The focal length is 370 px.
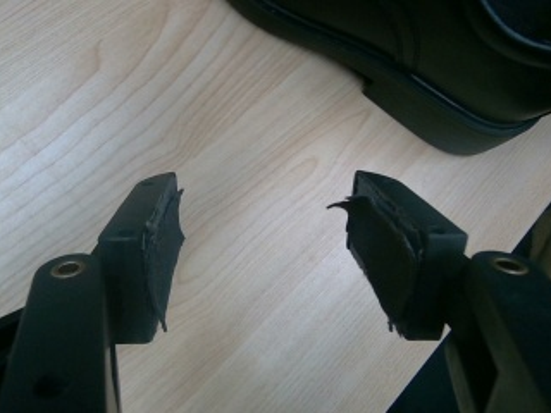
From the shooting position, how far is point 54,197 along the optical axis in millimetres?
182

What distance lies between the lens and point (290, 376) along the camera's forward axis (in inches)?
7.84

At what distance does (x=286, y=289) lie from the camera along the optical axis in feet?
0.675

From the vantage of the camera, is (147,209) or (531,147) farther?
(531,147)

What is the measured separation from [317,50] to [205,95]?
75 mm

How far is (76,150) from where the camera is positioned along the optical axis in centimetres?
18.8

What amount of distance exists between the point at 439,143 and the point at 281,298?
0.436ft

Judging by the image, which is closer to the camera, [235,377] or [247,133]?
[235,377]

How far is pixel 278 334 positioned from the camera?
0.659ft

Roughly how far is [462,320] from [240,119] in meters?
0.165

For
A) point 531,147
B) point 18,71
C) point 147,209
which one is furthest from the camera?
point 531,147

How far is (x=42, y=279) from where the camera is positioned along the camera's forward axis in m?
0.066

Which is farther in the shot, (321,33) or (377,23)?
(321,33)

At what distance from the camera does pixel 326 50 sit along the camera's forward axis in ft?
0.737

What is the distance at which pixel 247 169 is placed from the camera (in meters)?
0.211

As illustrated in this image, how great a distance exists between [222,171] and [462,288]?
0.490 feet

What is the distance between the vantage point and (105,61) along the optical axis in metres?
0.199

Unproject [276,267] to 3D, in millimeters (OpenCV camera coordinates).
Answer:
(0, 34, 206)

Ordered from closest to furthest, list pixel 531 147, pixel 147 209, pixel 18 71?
pixel 147 209 → pixel 18 71 → pixel 531 147

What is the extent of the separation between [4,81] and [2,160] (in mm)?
44

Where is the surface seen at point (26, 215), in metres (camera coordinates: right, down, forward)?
(-0.126, 0.005, 0.177)

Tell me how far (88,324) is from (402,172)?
21.1 cm

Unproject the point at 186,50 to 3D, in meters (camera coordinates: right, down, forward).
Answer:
(-0.052, -0.091, 0.212)
